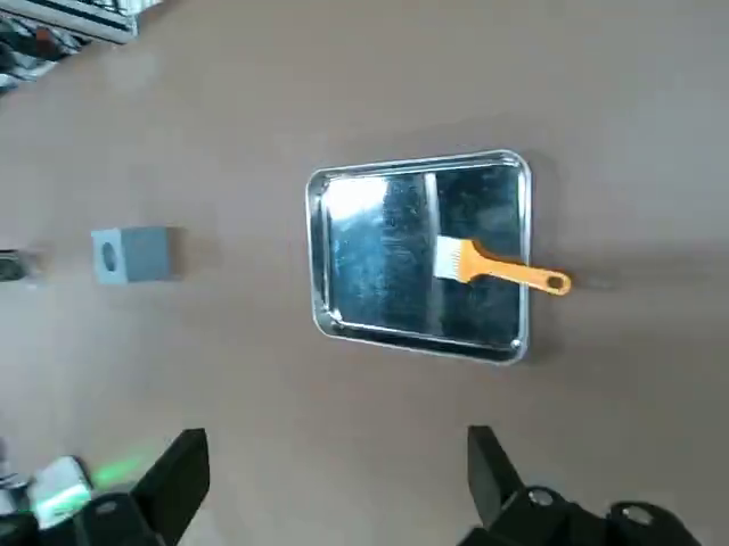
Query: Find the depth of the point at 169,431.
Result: Roughly 33.7 inches
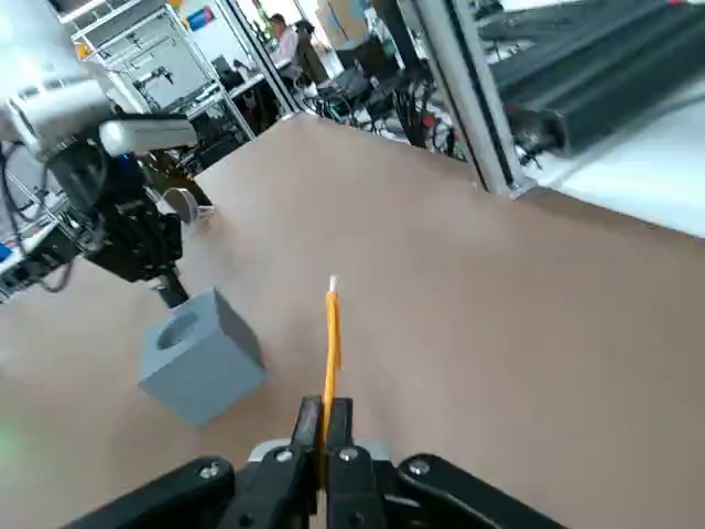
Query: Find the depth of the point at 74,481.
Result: Roughly 17.4 inches
